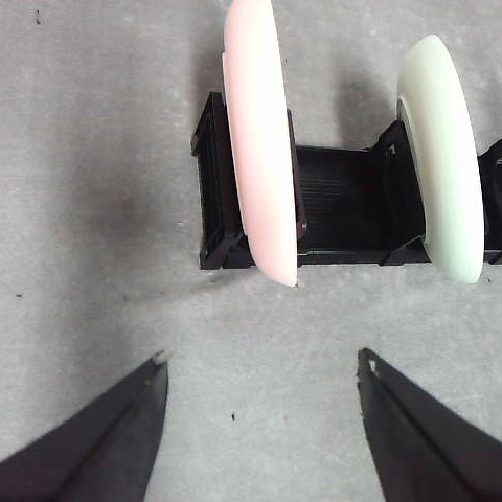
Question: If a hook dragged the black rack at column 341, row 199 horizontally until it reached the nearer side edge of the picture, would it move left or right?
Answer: Right.

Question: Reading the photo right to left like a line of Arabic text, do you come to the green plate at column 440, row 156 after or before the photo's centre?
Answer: Before.

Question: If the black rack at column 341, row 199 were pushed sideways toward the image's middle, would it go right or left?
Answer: Left.

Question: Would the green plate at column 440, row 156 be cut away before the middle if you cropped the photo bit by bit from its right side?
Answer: Yes.

